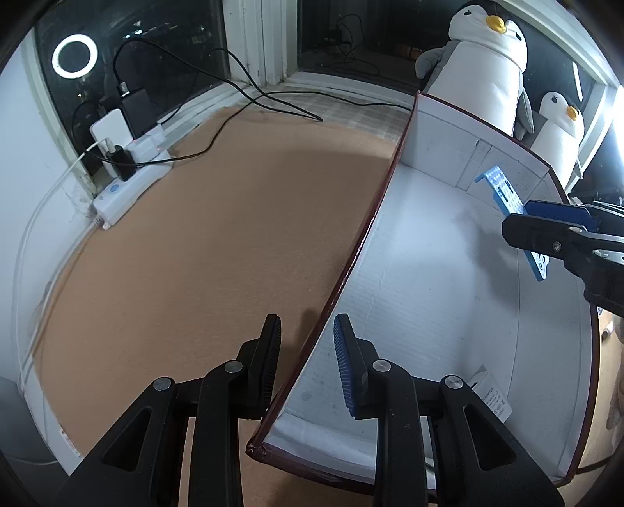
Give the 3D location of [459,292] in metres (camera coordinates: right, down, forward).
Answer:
(0.136, 0.030, 0.184)

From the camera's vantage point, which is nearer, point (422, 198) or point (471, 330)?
point (471, 330)

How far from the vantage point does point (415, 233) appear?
215 millimetres

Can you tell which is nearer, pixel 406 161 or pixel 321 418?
pixel 321 418

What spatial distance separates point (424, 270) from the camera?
195 millimetres

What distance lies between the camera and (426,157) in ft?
0.811

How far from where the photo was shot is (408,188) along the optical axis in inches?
9.78

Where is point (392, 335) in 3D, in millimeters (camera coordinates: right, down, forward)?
(64, 57, 166)

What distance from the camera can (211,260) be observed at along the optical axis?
19.8 centimetres

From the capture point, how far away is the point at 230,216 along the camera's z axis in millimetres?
224

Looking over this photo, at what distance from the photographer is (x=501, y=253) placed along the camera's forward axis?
20.7cm

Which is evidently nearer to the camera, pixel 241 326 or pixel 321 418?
pixel 321 418

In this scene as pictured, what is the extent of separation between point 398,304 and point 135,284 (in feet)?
0.773

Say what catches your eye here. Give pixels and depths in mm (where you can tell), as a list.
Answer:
- white power adapter [490,398]: 118 mm
- blue phone stand [503,191]

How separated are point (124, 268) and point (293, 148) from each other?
9.60 inches

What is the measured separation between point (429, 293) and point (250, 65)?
53.6 centimetres

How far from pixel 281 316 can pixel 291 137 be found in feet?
0.801

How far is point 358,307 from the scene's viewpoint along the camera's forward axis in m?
0.177
